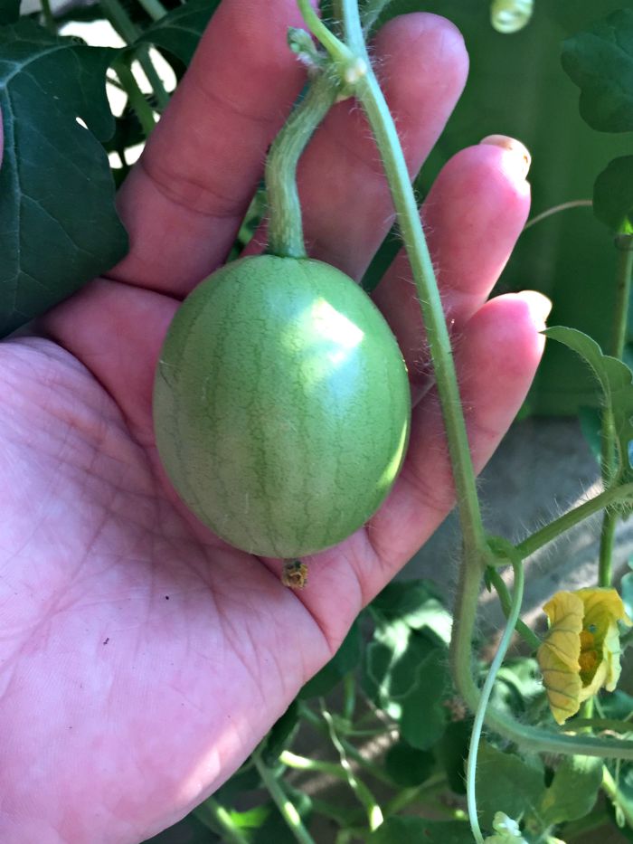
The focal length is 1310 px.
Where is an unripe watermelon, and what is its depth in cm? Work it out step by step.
Pixel: (281, 404)
Edges: (268, 255), (292, 556)
Size in the image = √((292 − 268)² + (556 − 255)²) = 302 px
True size ≈ 4.5 cm
Depth = focal length × true size ÷ size in the image = 1310 × 4.5 ÷ 302 = 19.5 cm
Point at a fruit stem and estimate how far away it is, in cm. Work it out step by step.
Pixel: (287, 168)
Edges: (274, 253), (321, 72)
Size in the image = √((321 − 274)² + (253 − 72)²) = 187 px
True size ≈ 3.0 cm
Depth = focal length × true size ÷ size in the image = 1310 × 3.0 ÷ 187 = 21.0 cm
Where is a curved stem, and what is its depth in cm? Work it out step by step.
Pixel: (487, 697)
Edges: (477, 840), (517, 558)
Size in the image = √((517 − 477)² + (840 − 558)²) = 285 px
True size ≈ 4.4 cm
Depth = focal length × true size ÷ size in the image = 1310 × 4.4 ÷ 285 = 20.2 cm
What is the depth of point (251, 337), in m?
0.193
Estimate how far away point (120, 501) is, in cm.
23.0
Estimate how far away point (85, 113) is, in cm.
23.4
